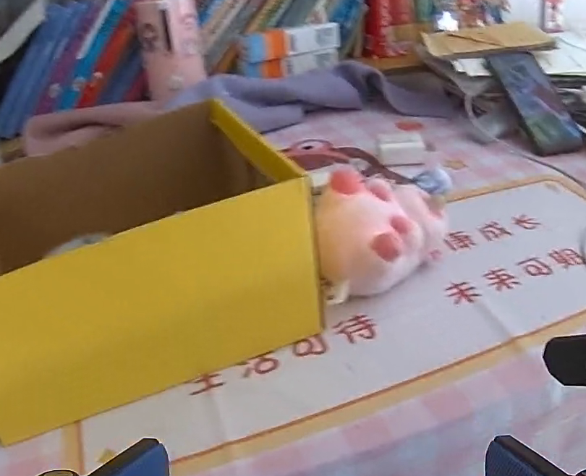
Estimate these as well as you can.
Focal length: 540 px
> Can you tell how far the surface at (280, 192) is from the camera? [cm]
~30.3 cm
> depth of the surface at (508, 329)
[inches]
~13.7 in
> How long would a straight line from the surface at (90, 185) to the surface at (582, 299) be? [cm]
~42.1 cm
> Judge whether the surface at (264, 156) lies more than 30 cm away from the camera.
Yes
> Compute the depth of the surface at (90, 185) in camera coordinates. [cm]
~46.0 cm
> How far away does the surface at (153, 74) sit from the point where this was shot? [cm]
~73.2 cm
